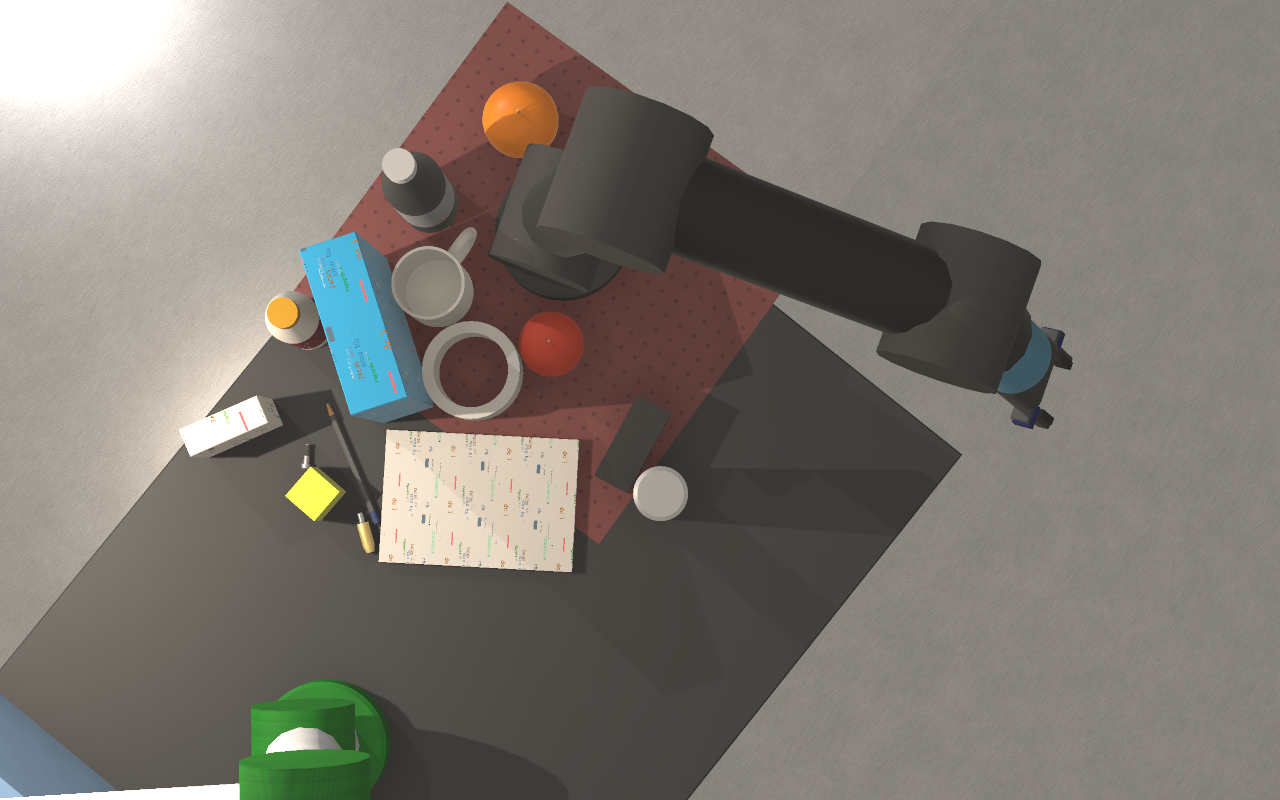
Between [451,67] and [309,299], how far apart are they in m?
1.123

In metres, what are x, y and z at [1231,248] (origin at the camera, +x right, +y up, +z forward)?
(0.925, 0.237, 2.775)

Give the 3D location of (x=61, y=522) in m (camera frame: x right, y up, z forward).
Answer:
(-0.903, -0.191, 2.769)

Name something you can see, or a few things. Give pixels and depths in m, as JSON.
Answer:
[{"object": "cube", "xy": [315, 493], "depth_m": 1.806}, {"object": "plug", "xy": [365, 534], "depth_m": 1.831}]

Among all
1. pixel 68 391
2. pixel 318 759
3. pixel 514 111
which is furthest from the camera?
pixel 68 391

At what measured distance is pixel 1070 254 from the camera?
109.32 inches

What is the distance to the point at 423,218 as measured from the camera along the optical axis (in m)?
1.762

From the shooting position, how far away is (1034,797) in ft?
8.973

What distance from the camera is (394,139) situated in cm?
279.5

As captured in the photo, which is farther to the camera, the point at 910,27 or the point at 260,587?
the point at 910,27

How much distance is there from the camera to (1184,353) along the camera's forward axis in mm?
2767

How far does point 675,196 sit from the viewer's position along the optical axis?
135.4 cm

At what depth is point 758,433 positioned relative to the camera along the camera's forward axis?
1845 mm

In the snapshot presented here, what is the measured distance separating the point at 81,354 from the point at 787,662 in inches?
56.74

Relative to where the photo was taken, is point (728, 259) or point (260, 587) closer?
point (728, 259)

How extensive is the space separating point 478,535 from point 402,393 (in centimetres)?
23.9

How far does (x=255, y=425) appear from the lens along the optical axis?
5.829 ft

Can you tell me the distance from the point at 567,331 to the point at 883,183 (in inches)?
44.20
